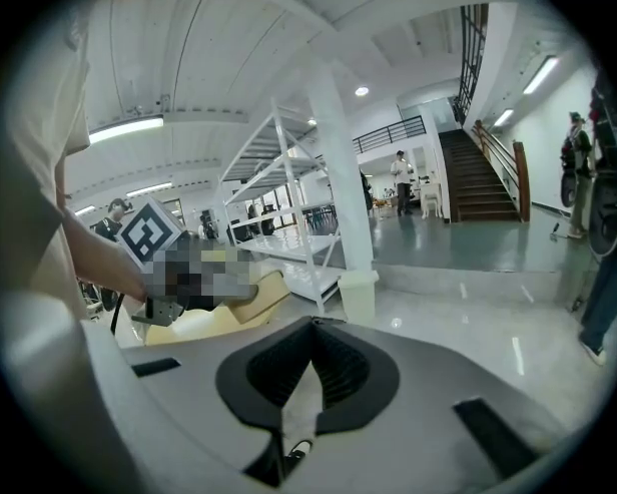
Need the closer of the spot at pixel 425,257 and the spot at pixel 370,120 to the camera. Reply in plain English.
Should be the spot at pixel 425,257.

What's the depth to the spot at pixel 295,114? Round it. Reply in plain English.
About 1.1m.

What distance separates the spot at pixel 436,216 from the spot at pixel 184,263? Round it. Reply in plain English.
Straight line: 4.1m.

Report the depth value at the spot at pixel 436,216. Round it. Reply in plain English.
It's roughly 2.8m from the lens.

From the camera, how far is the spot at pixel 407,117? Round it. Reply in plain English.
Looks like 4.6m.

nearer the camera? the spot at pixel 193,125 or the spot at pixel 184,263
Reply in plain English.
Going with the spot at pixel 184,263.

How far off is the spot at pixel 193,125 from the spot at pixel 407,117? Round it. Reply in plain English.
Estimated: 7.8m.

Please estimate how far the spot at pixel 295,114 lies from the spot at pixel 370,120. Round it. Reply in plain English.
I get 7.0m.

